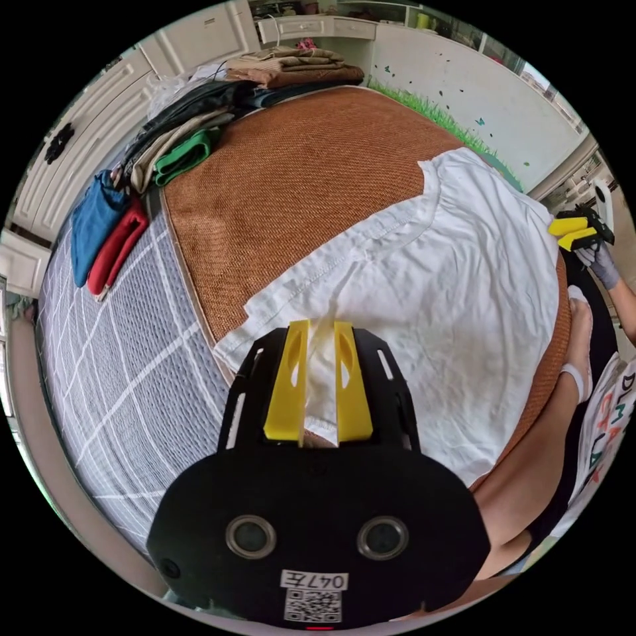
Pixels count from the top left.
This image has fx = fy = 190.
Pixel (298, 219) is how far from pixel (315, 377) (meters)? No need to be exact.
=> about 0.25 meters
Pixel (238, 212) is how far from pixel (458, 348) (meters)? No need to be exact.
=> about 0.43 meters
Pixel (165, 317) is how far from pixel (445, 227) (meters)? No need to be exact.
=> about 0.53 meters
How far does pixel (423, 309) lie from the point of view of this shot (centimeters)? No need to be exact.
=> about 25 centimeters
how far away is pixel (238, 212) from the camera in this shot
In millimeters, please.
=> about 283 millimeters
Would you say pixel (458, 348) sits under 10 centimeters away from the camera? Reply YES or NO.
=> NO
